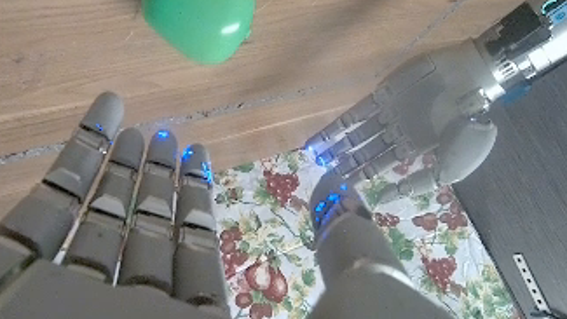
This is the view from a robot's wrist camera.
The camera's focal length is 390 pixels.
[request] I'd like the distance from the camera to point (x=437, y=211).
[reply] 104.2 centimeters
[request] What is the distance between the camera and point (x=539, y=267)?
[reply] 205.7 centimeters
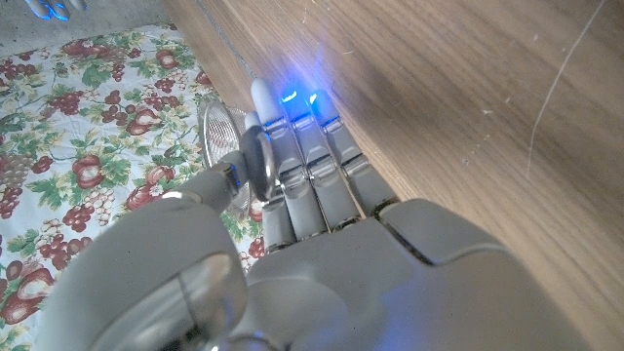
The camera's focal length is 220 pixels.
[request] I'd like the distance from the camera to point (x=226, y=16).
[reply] 39.6 centimeters
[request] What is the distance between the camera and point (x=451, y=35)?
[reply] 13.8 centimeters
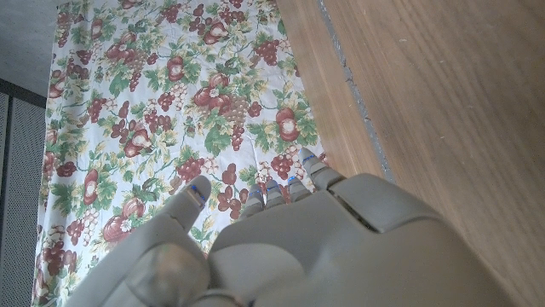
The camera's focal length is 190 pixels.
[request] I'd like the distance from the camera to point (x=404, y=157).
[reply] 19.7 centimeters
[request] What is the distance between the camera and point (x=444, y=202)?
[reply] 16.1 centimeters
